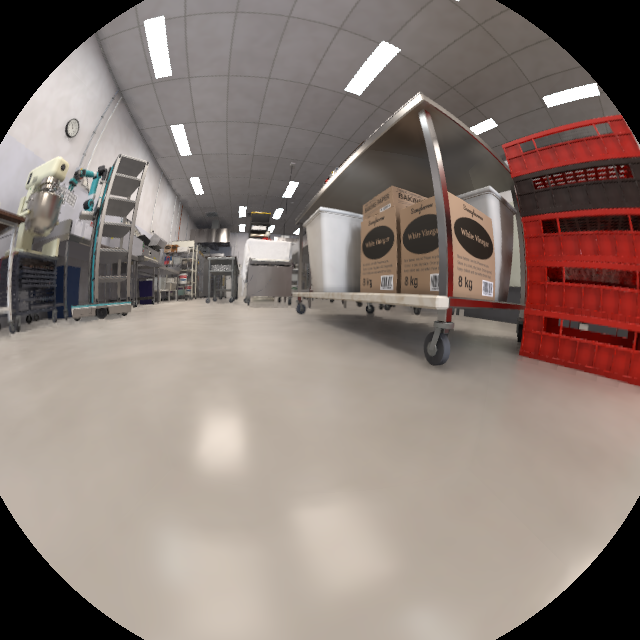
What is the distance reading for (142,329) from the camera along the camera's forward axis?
97.6cm

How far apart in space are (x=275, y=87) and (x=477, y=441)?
14.977 feet

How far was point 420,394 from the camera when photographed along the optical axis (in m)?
0.395

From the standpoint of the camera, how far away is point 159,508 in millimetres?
110

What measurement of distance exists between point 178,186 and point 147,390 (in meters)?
7.787

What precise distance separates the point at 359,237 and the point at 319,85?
345.0cm

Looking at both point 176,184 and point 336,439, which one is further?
point 176,184

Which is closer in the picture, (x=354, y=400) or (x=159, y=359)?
(x=354, y=400)

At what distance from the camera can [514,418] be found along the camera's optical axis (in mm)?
247

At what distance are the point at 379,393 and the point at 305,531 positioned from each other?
317mm

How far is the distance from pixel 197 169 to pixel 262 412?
685.9 centimetres

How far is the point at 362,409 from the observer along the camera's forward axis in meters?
0.350

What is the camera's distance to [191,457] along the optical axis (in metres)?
0.197

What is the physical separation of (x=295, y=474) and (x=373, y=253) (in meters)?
0.903

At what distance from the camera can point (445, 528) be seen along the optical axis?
10.7 cm

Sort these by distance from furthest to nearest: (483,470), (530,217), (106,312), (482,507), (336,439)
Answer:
(106,312)
(530,217)
(336,439)
(483,470)
(482,507)

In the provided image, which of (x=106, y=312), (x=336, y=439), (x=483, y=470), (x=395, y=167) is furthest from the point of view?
(x=106, y=312)

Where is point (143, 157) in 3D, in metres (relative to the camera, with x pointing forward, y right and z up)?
(2.828, -3.997, 3.680)

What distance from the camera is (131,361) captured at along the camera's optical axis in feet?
1.568

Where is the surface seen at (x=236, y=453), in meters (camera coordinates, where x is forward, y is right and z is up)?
(0.222, -0.103, -0.164)

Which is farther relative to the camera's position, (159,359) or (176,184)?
(176,184)

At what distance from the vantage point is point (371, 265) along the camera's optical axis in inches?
37.27

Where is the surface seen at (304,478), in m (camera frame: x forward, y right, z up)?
(0.193, -0.017, -0.169)
